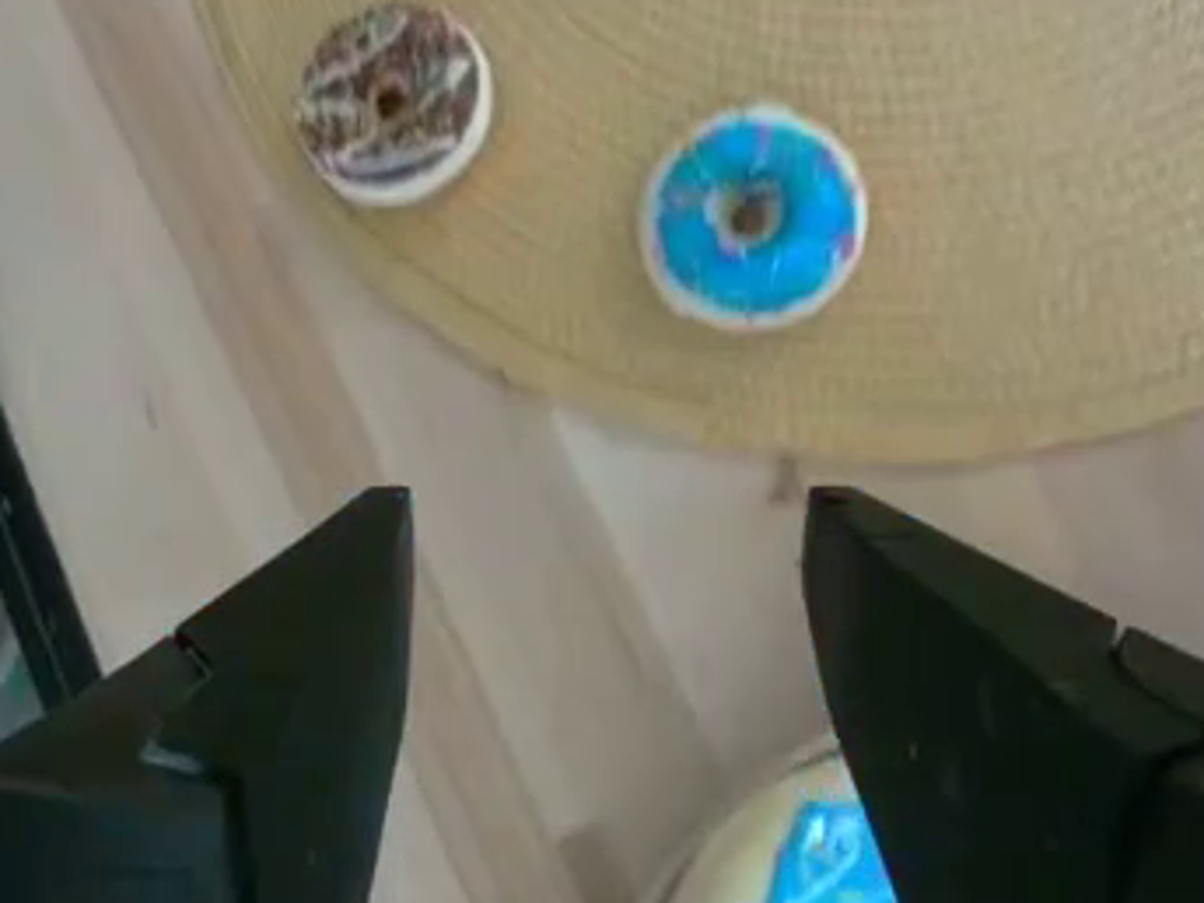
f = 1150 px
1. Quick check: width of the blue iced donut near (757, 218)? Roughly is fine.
5 centimeters
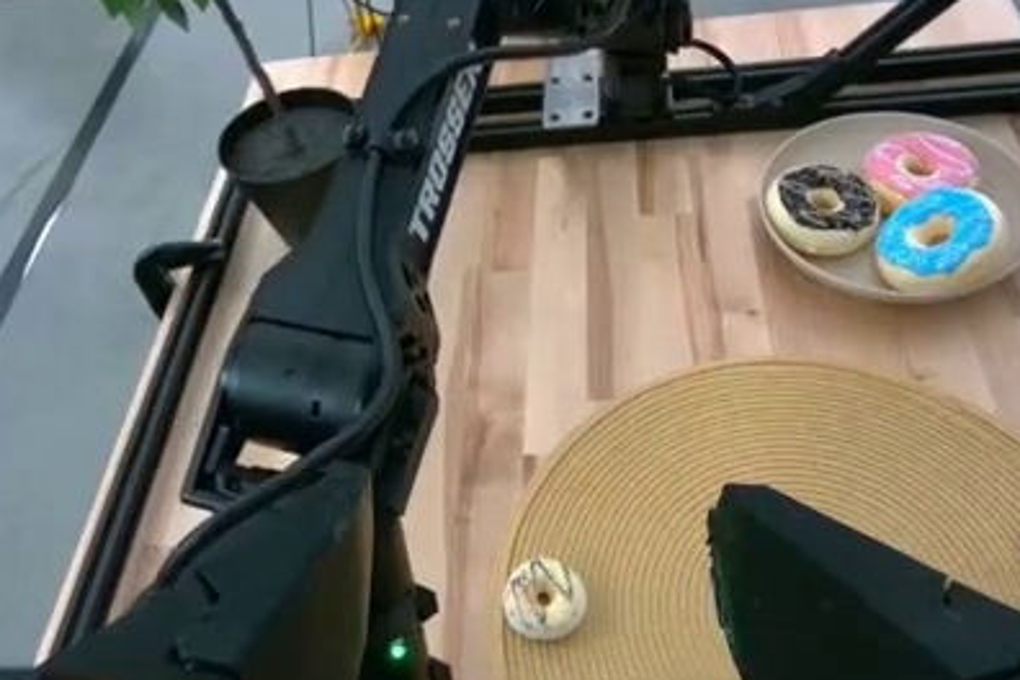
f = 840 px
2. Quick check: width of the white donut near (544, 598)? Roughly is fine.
5 centimeters
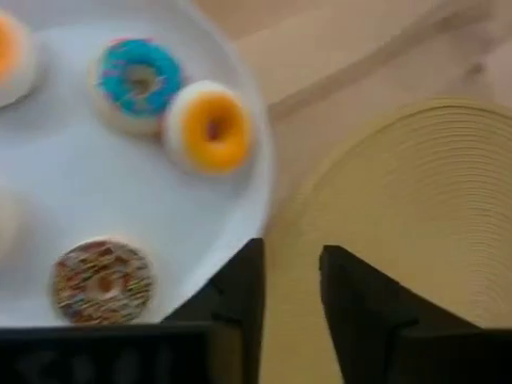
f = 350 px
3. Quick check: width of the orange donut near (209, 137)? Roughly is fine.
5 centimeters
